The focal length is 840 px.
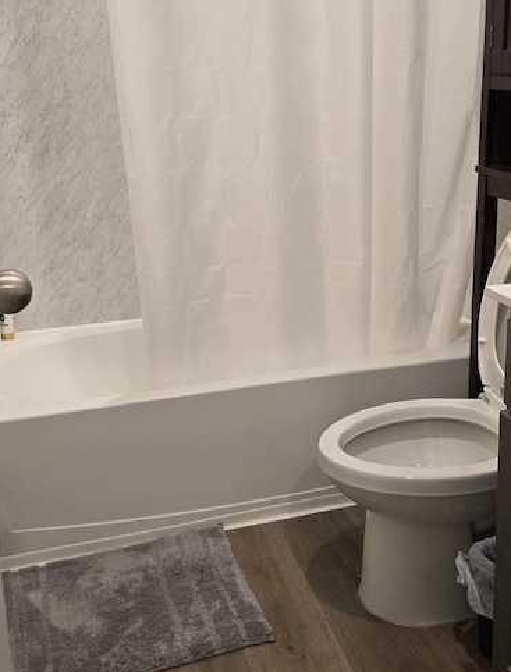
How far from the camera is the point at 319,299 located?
2.30 metres

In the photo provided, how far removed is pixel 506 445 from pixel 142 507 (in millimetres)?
1127

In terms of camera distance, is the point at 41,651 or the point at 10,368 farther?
the point at 10,368

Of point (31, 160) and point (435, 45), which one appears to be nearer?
point (435, 45)

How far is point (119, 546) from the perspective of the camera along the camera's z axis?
2.24 meters

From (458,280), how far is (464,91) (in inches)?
20.8

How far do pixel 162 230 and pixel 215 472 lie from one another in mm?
662

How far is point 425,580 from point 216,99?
1240mm

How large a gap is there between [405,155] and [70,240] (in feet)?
3.61

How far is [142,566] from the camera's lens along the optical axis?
2.14 meters

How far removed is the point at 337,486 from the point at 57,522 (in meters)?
0.78

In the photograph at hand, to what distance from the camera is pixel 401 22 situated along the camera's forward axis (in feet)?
6.83

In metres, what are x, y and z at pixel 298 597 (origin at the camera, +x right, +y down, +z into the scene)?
(0.10, 0.61, 2.02)

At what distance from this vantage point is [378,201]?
7.35 ft

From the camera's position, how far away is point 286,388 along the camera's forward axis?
2268 mm

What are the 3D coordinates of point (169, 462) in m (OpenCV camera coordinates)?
(-0.22, 0.33, 2.24)

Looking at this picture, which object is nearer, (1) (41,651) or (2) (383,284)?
(1) (41,651)

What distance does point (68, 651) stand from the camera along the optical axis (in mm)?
1881

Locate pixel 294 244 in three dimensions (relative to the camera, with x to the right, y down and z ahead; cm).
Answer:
(10, -25, 223)

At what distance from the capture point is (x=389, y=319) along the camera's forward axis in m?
2.36

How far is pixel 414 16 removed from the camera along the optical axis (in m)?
2.09
